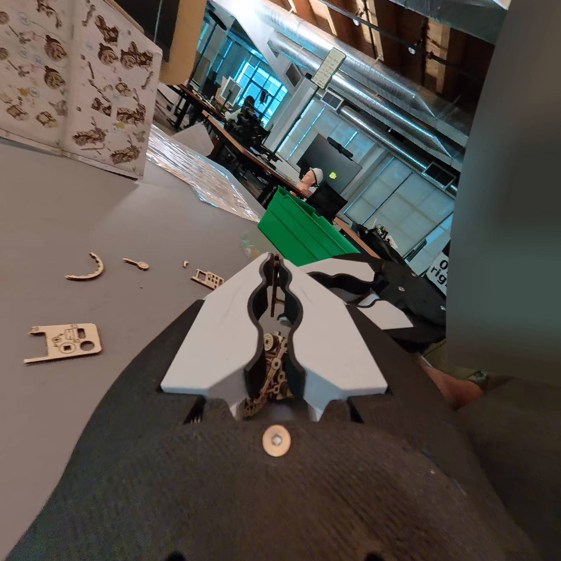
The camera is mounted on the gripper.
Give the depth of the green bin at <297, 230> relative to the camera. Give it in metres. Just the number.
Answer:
0.492
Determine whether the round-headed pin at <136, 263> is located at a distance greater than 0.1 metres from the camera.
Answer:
yes
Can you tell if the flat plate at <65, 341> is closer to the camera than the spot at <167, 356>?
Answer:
no
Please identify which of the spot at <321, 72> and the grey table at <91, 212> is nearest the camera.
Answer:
grey table at <91, 212>
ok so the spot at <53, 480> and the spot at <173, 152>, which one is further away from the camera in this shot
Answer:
spot at <173, 152>
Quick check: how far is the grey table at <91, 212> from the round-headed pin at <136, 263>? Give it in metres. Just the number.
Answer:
0.075
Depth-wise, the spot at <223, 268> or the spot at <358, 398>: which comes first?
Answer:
spot at <358, 398>
